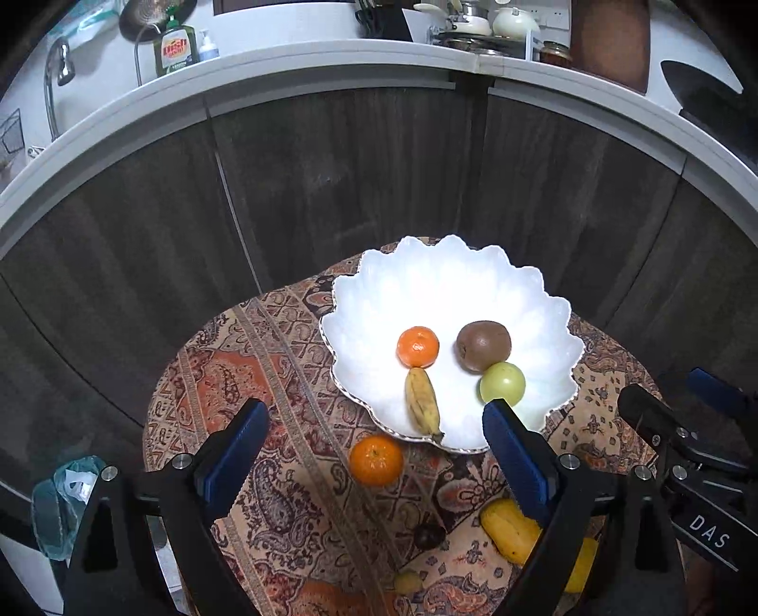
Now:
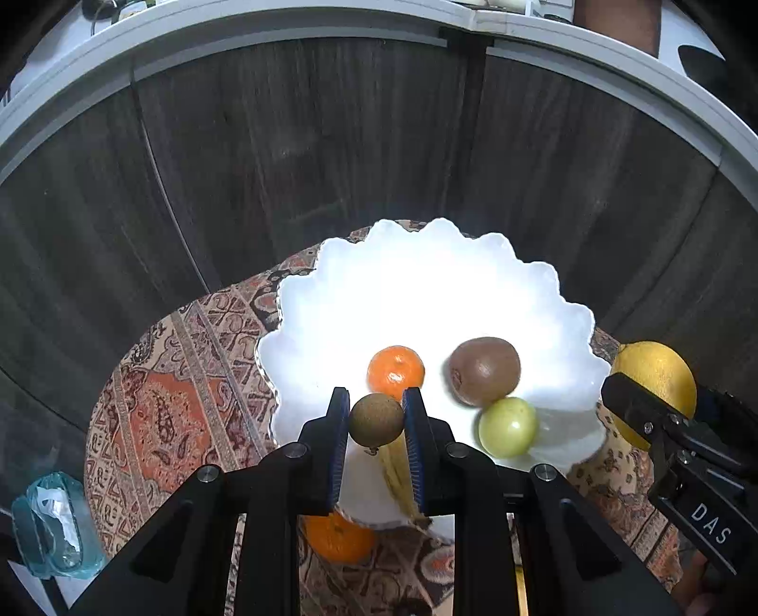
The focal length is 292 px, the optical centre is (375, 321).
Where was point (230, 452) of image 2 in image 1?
[288, 407]
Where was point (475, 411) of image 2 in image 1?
[478, 376]
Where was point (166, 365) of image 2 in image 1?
[231, 346]
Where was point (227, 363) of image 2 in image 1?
[286, 343]
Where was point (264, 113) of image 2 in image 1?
[313, 151]
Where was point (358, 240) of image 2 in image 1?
[388, 251]
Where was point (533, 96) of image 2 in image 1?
[526, 130]
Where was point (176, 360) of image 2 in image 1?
[240, 342]
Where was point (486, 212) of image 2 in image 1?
[493, 229]
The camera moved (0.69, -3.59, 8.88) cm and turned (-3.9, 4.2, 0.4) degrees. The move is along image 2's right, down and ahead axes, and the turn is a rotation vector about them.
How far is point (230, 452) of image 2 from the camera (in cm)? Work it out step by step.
Match in image 1: (288, 407)
Lens distortion: too large to triangulate
Depth by eye: about 20.5 cm
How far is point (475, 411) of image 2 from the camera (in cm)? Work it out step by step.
Match in image 1: (478, 376)
Lens distortion: too large to triangulate
Depth by eye: about 23.0 cm
